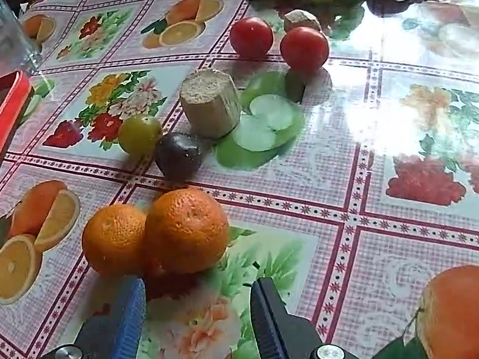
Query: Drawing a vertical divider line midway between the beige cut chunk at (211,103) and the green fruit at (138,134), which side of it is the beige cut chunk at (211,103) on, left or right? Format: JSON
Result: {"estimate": "right"}
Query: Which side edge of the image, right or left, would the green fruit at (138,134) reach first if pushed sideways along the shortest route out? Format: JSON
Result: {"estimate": "left"}
